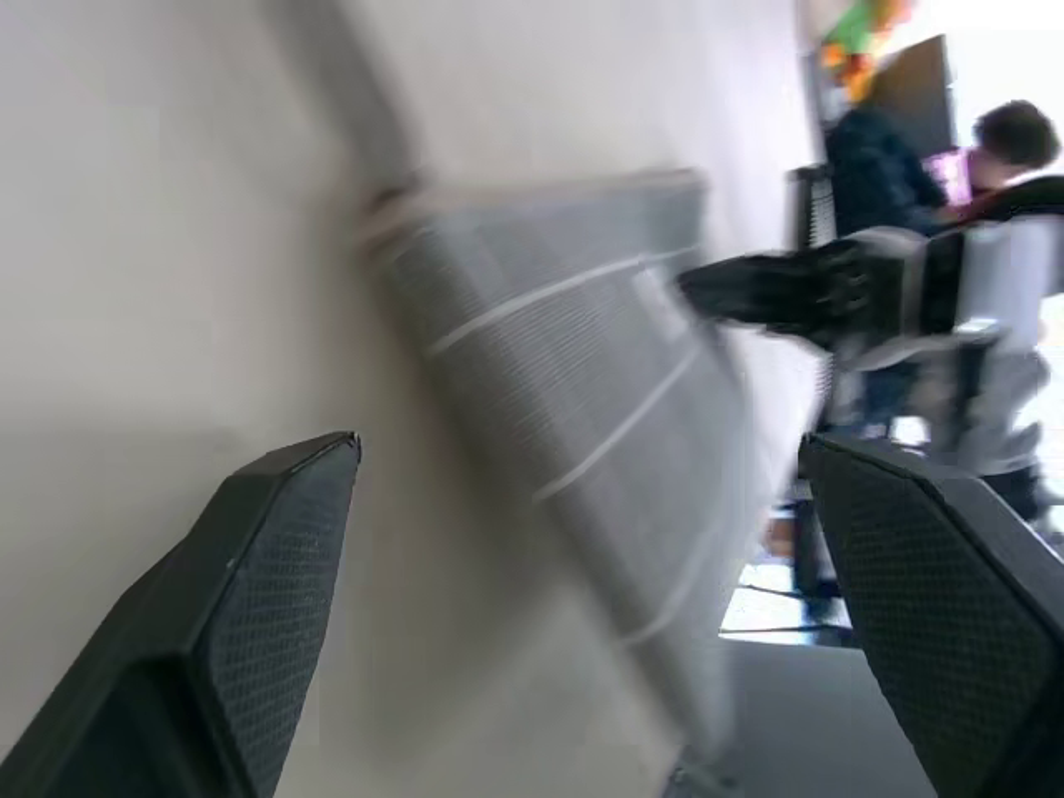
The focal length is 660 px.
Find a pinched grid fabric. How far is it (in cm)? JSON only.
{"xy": [958, 655], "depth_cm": 6.5}
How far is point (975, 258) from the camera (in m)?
0.22
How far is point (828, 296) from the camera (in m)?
0.26
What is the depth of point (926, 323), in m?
0.24
